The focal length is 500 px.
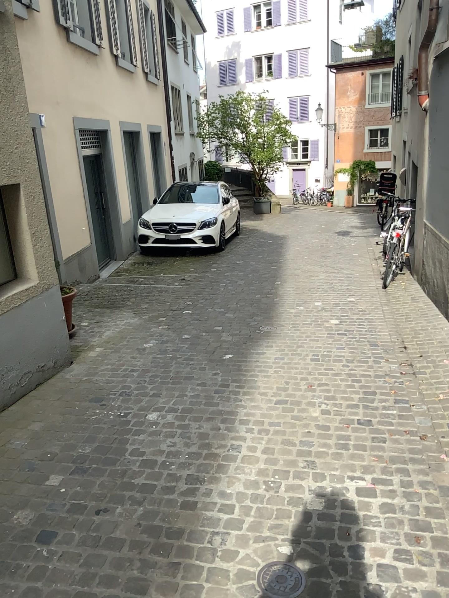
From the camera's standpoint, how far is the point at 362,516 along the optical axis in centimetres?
224

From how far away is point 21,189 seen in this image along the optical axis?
360cm

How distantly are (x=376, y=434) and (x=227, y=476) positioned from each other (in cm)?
96

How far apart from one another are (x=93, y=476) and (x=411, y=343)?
2949mm

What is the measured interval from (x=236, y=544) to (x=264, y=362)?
2076mm

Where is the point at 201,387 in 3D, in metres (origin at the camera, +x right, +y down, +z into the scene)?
(-0.16, 0.70, 3.63)

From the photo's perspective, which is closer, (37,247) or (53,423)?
(53,423)

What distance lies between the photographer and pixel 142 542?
6.98ft

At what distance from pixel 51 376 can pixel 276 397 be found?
181cm

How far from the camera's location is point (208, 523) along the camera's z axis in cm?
223

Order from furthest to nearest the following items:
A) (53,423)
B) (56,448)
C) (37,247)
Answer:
1. (37,247)
2. (53,423)
3. (56,448)

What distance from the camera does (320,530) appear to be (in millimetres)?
2166

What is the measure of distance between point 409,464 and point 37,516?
1.87 m

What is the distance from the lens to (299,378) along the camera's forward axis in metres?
3.74

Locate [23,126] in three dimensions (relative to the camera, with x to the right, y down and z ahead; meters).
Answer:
(-1.39, -1.16, 3.45)

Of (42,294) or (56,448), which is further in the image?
(42,294)

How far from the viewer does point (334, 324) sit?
4992 mm

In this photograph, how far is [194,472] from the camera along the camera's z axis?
260 cm

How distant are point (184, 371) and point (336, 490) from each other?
1.78 metres

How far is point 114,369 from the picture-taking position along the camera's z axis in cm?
404

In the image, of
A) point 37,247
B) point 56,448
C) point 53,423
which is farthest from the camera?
point 37,247

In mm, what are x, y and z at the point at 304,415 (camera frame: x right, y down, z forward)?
(513, 787, 3166)
